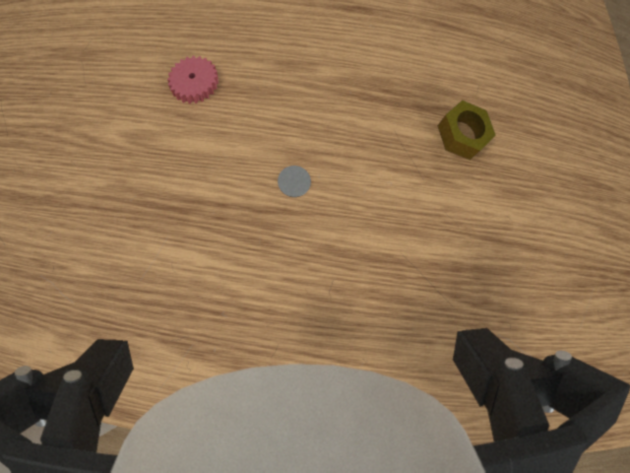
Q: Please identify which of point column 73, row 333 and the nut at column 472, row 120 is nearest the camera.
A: Point column 73, row 333
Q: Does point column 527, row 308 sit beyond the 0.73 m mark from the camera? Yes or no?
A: No
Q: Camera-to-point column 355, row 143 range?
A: 0.325 m
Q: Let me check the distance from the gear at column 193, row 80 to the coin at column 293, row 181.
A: 0.113 m
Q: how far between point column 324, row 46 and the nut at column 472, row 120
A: 0.137 m
